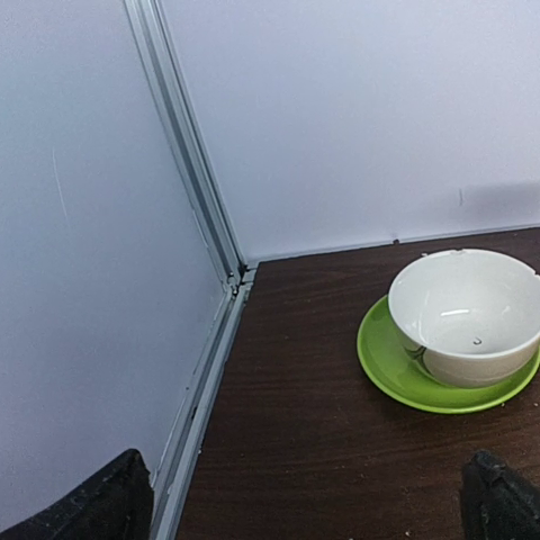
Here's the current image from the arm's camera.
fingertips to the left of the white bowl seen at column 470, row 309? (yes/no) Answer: Yes.
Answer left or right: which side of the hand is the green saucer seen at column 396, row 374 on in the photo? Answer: right
